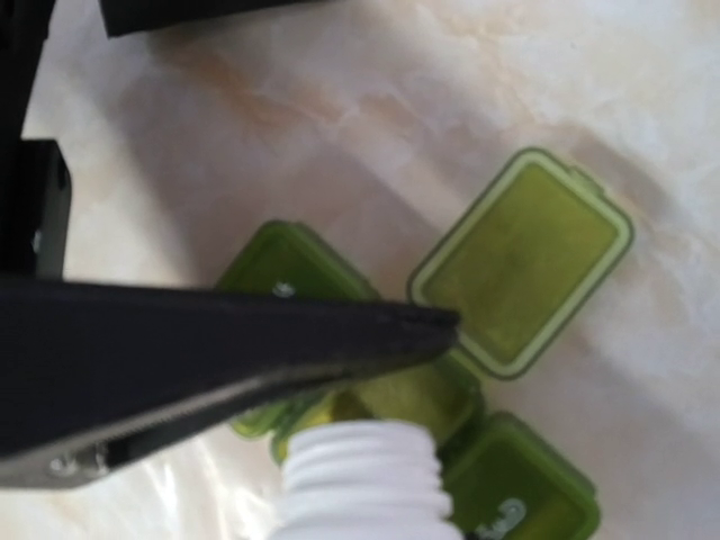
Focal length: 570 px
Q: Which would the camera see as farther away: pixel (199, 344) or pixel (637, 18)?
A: pixel (637, 18)
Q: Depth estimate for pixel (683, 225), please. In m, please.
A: 0.12m
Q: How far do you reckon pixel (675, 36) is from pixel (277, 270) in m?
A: 0.11m
